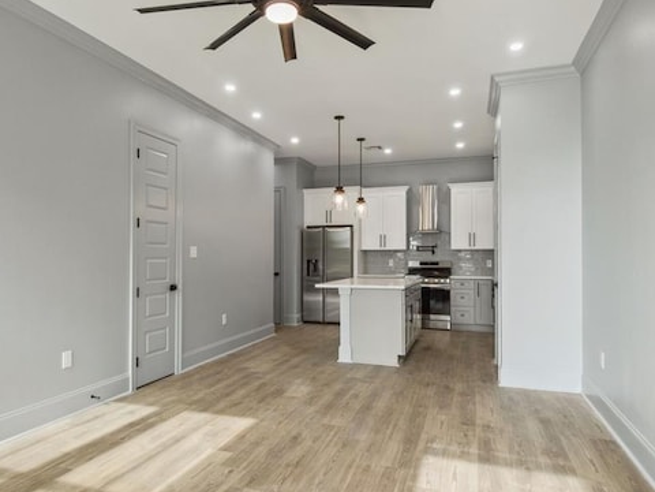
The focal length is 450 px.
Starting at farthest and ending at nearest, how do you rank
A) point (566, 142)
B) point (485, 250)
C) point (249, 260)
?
point (485, 250), point (249, 260), point (566, 142)

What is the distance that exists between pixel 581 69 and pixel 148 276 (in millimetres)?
4377

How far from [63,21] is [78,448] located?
3004mm

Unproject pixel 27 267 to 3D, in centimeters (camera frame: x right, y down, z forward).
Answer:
(-210, 15, 307)

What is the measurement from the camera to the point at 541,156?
4.31m

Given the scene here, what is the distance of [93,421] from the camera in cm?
330

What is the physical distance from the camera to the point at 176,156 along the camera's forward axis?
4.70 m

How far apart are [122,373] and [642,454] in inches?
151

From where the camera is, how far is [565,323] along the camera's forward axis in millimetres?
4228

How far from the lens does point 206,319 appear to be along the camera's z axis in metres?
5.21

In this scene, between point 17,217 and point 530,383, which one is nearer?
point 17,217

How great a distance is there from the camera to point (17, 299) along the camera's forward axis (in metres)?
2.99

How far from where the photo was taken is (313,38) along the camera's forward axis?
355 centimetres

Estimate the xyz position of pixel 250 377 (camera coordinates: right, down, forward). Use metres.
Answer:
(-0.78, 1.33, 4.55)

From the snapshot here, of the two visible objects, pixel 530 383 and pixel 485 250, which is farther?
pixel 485 250

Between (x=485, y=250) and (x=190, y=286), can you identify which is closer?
(x=190, y=286)

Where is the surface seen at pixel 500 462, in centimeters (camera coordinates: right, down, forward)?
(103, 129, 278)

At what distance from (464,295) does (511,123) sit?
12.6ft

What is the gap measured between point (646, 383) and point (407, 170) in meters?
6.27

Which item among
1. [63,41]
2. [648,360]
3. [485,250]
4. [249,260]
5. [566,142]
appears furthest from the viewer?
[485,250]

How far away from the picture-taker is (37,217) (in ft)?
10.3

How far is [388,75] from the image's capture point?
4333 mm

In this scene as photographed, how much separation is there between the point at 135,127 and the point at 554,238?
399cm
